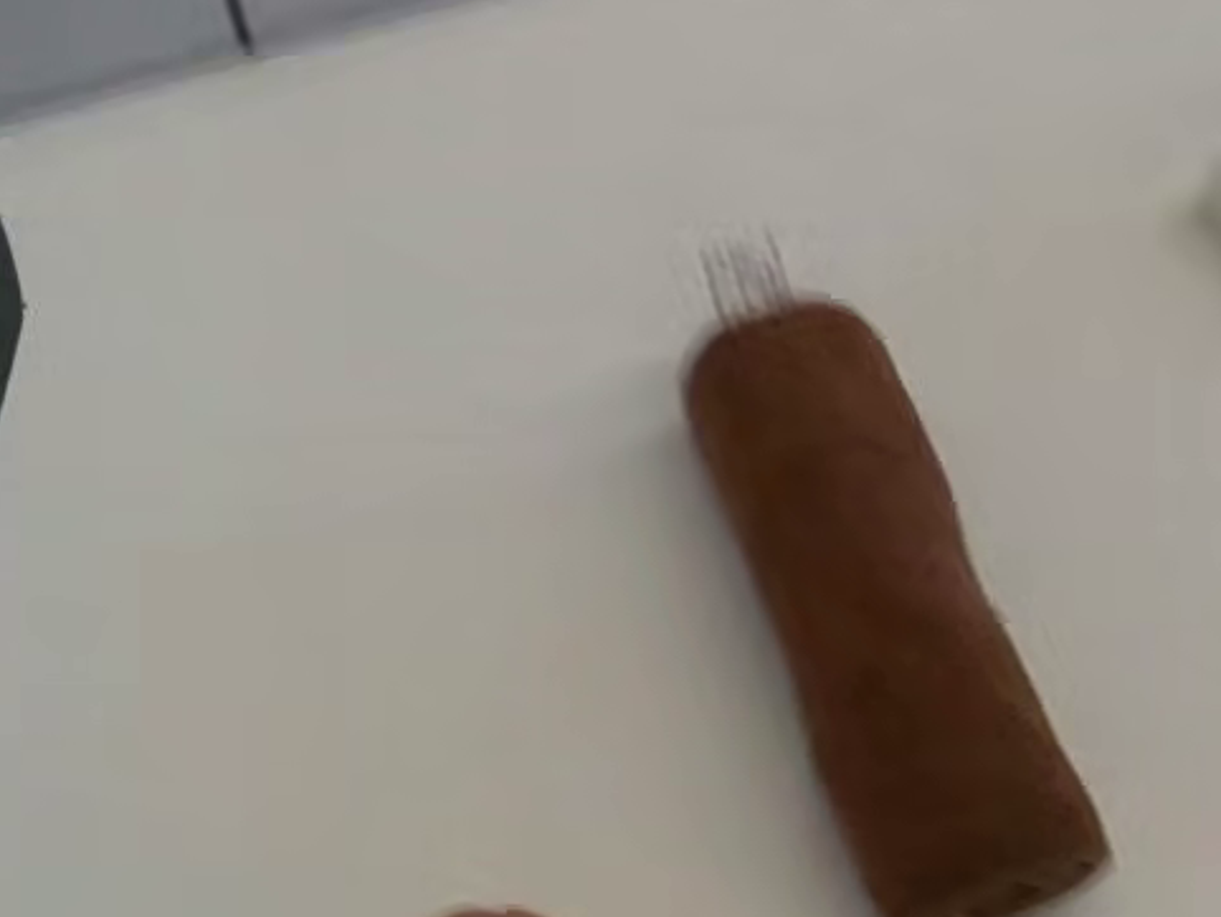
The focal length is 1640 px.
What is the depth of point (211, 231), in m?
0.532
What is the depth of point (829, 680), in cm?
39.5
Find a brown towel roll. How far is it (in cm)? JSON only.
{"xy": [963, 804], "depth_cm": 36.2}
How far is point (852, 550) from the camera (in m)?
0.402
